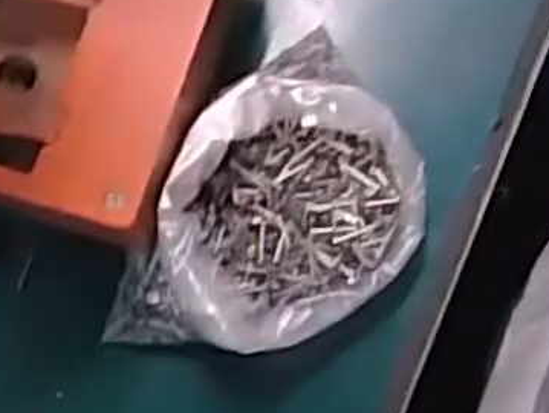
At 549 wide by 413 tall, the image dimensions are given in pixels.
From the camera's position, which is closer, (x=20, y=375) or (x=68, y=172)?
(x=68, y=172)

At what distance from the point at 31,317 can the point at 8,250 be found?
0.030 m

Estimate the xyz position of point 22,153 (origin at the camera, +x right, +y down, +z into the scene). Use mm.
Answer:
(-97, -20, 409)

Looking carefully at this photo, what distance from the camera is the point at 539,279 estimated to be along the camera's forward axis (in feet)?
1.823

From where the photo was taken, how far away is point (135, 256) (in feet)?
1.425

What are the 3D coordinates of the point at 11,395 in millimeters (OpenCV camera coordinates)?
(-111, 80, 444)

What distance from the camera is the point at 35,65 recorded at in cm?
44.4

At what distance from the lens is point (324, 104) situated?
1.411 ft

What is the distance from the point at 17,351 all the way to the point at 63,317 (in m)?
0.024

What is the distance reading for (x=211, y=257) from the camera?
423 millimetres

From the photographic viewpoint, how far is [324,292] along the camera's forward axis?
0.426 m

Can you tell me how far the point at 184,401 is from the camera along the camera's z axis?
44.1 cm

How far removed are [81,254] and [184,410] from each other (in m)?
0.080

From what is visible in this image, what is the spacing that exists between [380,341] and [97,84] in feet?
0.521

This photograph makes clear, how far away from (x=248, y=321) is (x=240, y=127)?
77 millimetres

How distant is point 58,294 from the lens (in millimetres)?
452

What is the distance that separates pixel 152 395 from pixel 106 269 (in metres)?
0.057

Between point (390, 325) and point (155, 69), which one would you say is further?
point (390, 325)

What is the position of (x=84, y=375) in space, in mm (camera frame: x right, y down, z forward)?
(-81, 72, 447)

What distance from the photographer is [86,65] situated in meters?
0.414
